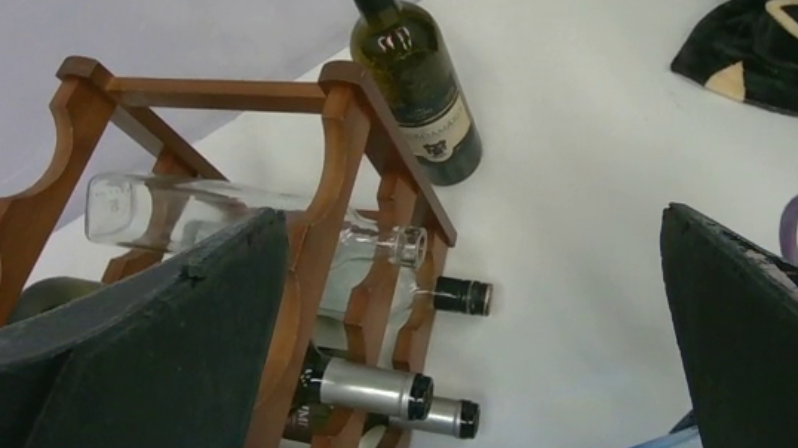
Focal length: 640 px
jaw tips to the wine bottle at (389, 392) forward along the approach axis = 5.2cm
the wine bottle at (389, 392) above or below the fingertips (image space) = below
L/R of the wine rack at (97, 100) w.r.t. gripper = left
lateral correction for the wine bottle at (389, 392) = left
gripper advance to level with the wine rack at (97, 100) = 23.0cm
